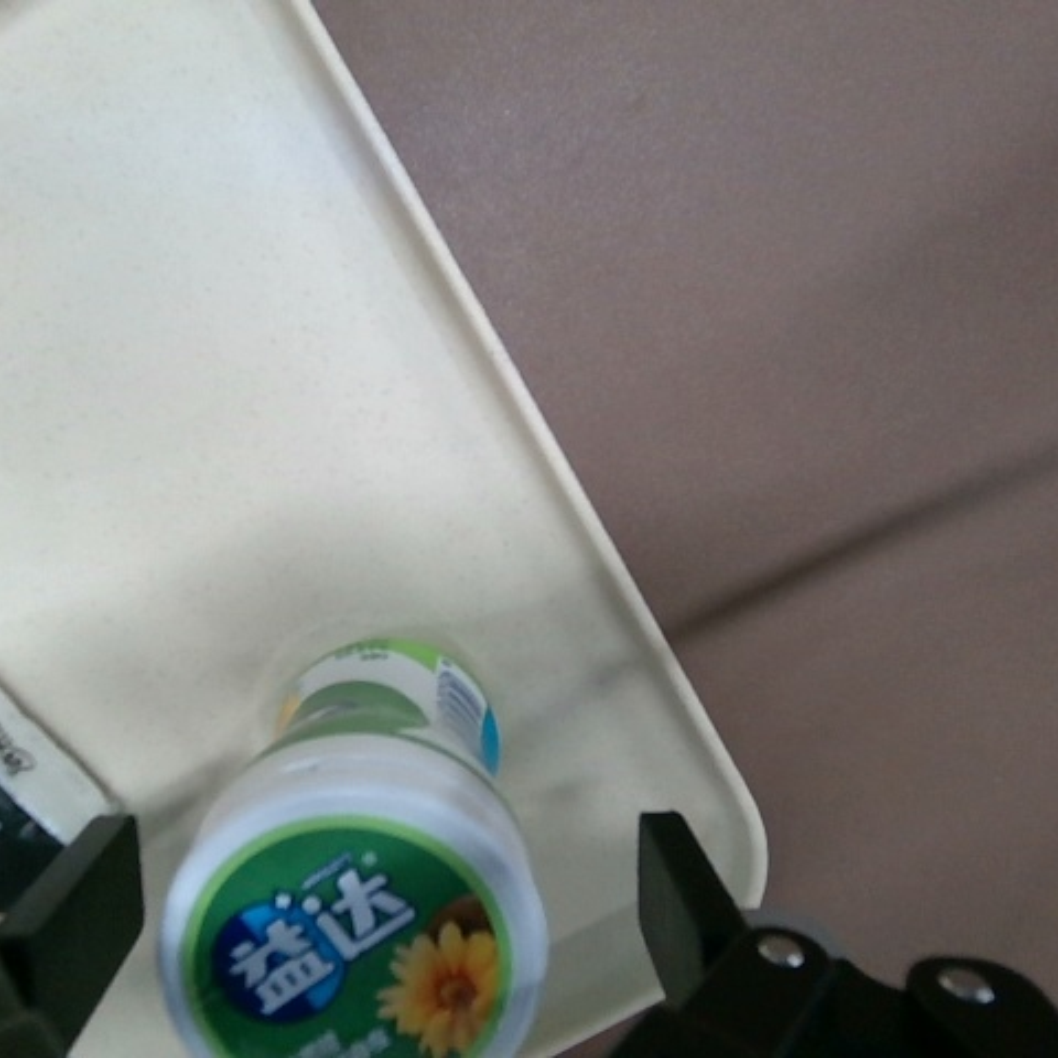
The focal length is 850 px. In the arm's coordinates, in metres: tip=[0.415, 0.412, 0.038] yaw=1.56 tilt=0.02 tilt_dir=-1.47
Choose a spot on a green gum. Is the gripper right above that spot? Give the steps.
Green gum: at (355, 948)
Where the gripper would land: (397, 822)
Error right in the image ≈ -0.002 m
Error up in the image ≈ 0.000 m
Image right, in the arm's axes = (cos(yaw), sin(yaw)) = (cos(1.56), sin(1.56)) = (0.011, 1.000)
Image up, in the arm's axes = (-sin(yaw), cos(yaw)) = (-1.000, 0.011)
Move = error right × image right + error up × image up = -0.002 × (0.011, 1.000) + 0.000 × (-1.000, 0.011) = (0.000, -0.002) m
Goal = tip + move = (0.415, 0.412) + (0.000, -0.002) = (0.415, 0.410) m
Distance to move = √(0.000² + (-0.002)²) = 0.002 m
Lined up (within 0.02 m)? 0.002 < 0.02, so yes
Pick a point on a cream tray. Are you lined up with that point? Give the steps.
Cream tray: at (177, 419)
Where the gripper would land: (397, 822)
Error right in the image ≈ -0.050 m
Error up in the image ≈ 0.073 m
Image right, in the arm's axes = (cos(yaw), sin(yaw)) = (cos(1.56), sin(1.56)) = (0.011, 1.000)
Image up, in the arm's axes = (-sin(yaw), cos(yaw)) = (-1.000, 0.011)
Move = error right × image right + error up × image up = -0.050 × (0.011, 1.000) + 0.073 × (-1.000, 0.011) = (-0.074, -0.049) m
Goal = tip + move = (0.415, 0.412) + (-0.074, -0.049) = (0.341, 0.363) m
Distance to move = √((-0.074)² + (-0.049)²) = 0.089 m
Lined up (within 0.02 m)? 0.089 ≥ 0.02, so no
